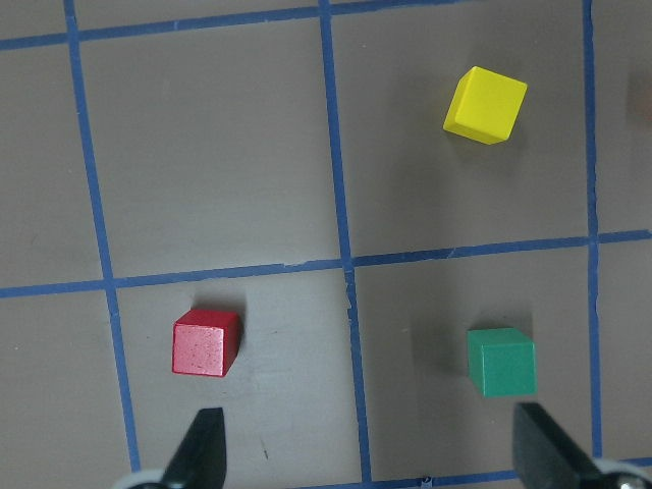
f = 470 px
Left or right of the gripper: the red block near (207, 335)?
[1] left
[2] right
1
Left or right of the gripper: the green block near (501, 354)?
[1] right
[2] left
1
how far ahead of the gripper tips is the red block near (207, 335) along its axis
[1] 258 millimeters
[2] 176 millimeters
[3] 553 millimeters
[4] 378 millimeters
1
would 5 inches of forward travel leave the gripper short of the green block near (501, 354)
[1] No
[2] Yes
2
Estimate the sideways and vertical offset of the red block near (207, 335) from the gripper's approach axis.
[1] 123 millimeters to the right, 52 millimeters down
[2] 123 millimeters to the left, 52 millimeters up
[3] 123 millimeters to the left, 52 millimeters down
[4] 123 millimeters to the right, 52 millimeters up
3
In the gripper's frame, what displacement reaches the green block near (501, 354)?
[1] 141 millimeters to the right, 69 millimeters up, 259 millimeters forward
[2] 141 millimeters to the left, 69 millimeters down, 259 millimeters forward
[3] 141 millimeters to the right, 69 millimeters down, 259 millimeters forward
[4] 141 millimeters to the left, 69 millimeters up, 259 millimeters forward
3
